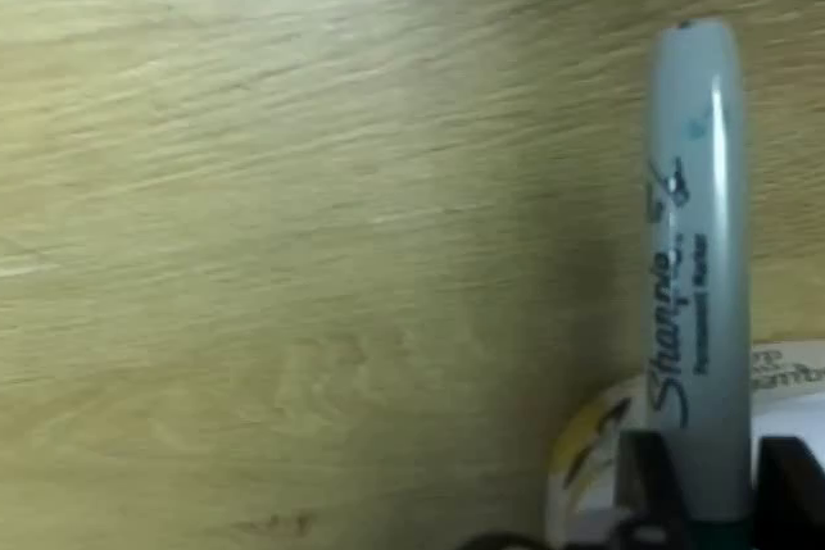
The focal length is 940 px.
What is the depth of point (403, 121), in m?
0.30
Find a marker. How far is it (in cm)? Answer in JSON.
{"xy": [697, 392], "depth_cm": 16.5}
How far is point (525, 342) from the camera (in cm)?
34.3
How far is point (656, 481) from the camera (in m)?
0.15
